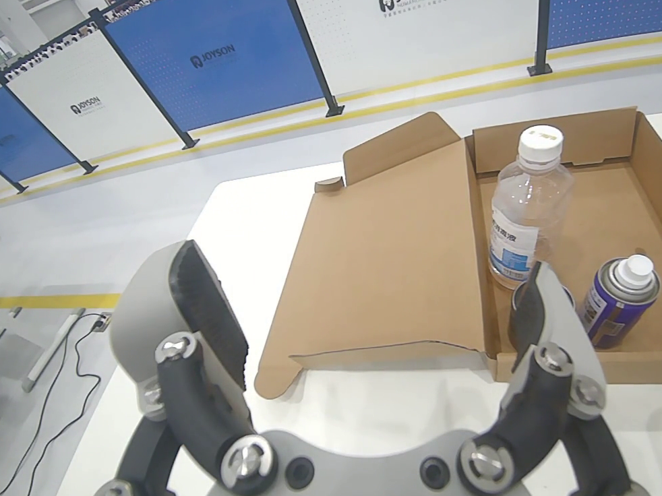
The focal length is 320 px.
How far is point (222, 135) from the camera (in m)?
2.747
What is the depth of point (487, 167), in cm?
46.4
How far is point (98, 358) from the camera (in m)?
1.504
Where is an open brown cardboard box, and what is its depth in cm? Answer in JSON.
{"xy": [635, 358], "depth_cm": 23.5}
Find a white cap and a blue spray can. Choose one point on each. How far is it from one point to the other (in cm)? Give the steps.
White cap: at (540, 145), depth ≈ 23.3 cm
Blue spray can: at (617, 298), depth ≈ 23.6 cm
Difference across the image ≈ 12.9 cm
Depth difference = 23.6 - 23.3 = 0.3 cm
Total distance = √(difference across the image² + depth difference²) = √(12.9² + 0.3²) = 12.9 cm
